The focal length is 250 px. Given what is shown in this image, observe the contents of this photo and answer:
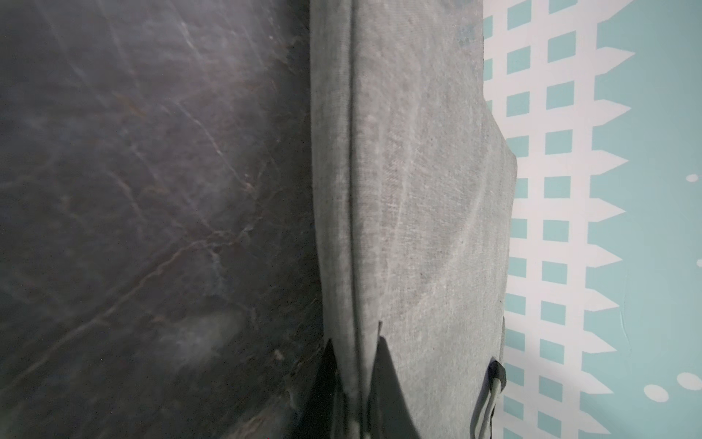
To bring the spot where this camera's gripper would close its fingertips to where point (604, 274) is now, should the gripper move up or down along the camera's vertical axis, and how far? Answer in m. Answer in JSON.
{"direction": "down", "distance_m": 0.028}

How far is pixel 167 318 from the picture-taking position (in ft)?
0.216

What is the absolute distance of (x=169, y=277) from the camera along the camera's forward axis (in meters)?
0.066

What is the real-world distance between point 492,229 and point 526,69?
270 mm

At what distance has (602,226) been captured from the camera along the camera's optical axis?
0.336 meters

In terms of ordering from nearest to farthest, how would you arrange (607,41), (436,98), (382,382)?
(382,382) → (436,98) → (607,41)

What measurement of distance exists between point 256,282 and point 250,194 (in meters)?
0.029

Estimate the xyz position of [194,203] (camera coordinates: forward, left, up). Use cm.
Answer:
(7.0, 4.5, 0.3)

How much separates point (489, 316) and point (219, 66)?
0.993ft

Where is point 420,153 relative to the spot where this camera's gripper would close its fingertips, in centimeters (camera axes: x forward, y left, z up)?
(1.8, -3.1, 7.7)

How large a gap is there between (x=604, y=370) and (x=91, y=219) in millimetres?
554

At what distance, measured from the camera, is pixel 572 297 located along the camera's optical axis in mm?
364

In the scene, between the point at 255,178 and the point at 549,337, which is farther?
the point at 549,337

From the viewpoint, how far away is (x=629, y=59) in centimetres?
30.5

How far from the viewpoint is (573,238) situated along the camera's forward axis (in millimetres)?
356

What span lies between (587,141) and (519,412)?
42.7 centimetres

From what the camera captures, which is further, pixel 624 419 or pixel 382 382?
pixel 624 419

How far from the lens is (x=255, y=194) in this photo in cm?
8.4

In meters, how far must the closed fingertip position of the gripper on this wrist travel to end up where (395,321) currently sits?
0.025

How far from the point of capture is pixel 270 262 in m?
0.089

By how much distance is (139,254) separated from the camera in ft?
0.200

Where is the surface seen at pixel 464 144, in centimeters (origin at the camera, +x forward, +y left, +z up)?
(16.9, -7.7, 4.5)

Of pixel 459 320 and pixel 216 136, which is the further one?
pixel 459 320

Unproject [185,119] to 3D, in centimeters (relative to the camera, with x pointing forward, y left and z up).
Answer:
(6.8, 4.6, 2.5)

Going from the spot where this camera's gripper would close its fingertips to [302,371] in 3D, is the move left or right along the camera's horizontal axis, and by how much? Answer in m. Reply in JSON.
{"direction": "left", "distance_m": 0.021}

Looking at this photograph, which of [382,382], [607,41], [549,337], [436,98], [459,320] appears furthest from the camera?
[549,337]
